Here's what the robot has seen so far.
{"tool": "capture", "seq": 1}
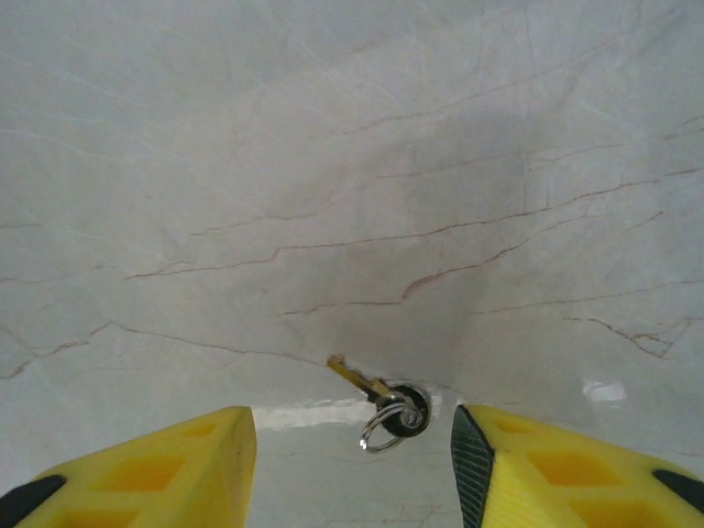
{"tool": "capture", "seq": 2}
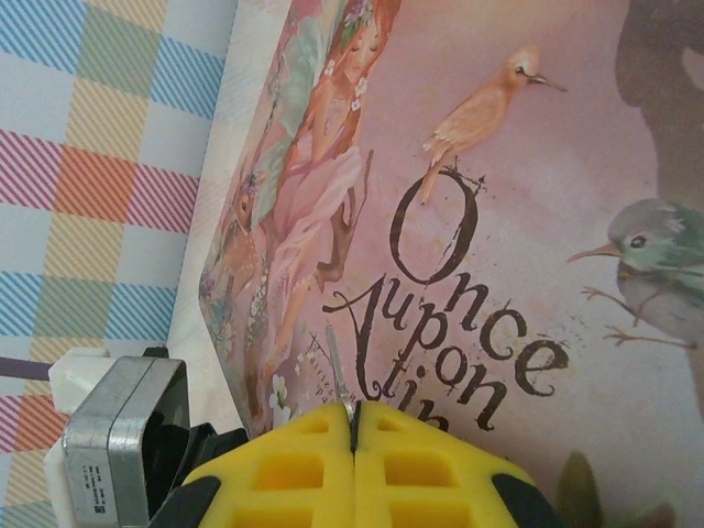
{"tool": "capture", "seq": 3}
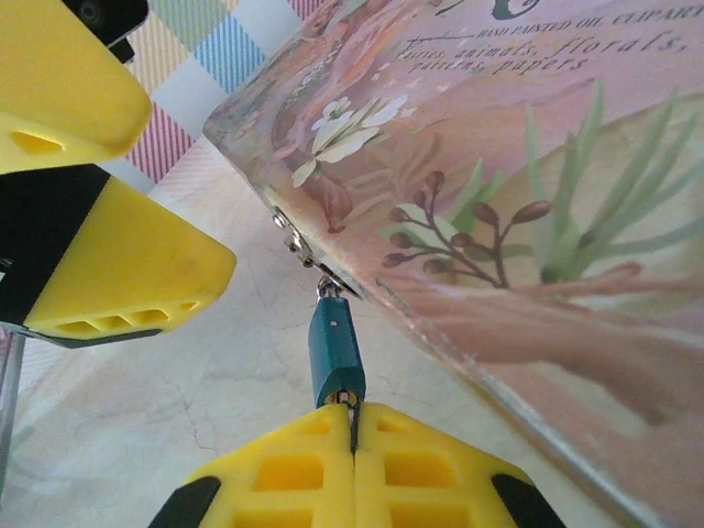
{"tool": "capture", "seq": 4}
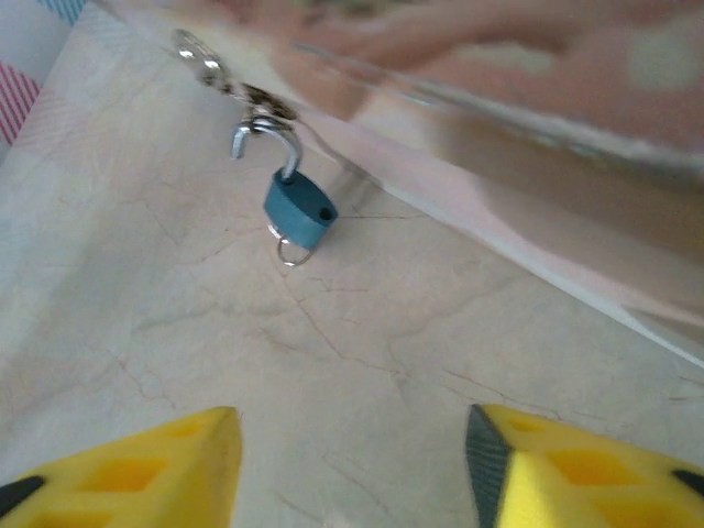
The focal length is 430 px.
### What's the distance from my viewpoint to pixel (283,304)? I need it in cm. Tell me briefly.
It's 16.7 centimeters away.

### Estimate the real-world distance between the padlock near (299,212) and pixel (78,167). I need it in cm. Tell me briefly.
Roughly 29.7 centimeters.

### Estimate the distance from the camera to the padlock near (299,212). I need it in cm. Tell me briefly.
About 13.8 centimeters from the camera.

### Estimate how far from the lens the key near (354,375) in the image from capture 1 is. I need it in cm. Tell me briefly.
Around 11.3 centimeters.

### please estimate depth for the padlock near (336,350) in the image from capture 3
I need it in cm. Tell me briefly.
Somewhere near 10.0 centimeters.

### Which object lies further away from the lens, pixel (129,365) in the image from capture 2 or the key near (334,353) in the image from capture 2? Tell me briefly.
pixel (129,365) in the image from capture 2

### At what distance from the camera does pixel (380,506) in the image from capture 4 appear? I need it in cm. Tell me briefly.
Approximately 12.0 centimeters.

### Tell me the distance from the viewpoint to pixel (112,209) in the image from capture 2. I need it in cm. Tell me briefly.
Roughly 60.0 centimeters from the viewpoint.

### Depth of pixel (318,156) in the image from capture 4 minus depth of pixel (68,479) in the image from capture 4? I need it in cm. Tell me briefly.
It's 11.8 centimeters deeper.

